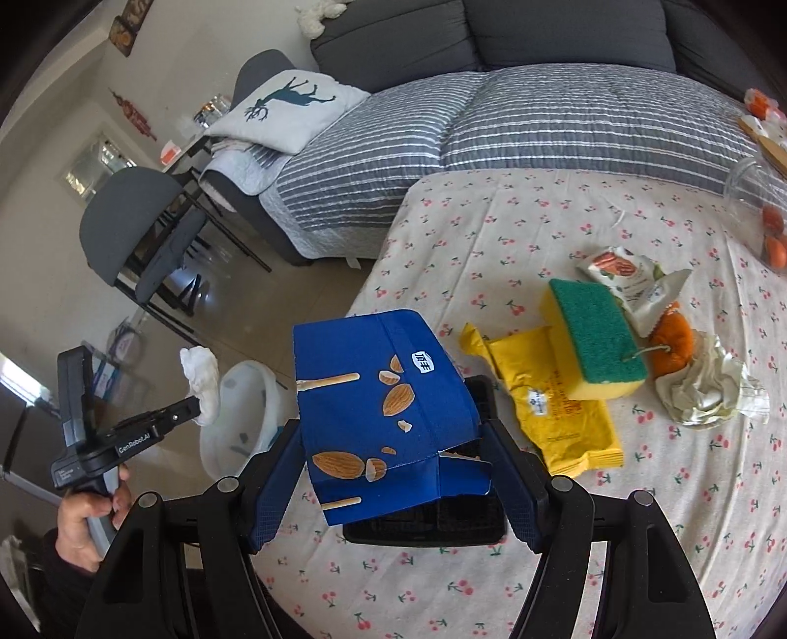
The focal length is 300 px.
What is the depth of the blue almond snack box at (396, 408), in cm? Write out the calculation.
Real size ≈ 6.8 cm
Edges: (301, 428), (469, 393)
Apparent size = √((469 − 301)² + (428 − 393)²) = 172 px
Depth = focal length × real size ÷ apparent size = 300 × 6.8 ÷ 172 = 11.9 cm
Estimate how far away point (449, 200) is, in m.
0.367
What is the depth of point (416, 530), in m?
0.194
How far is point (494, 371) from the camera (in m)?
0.216
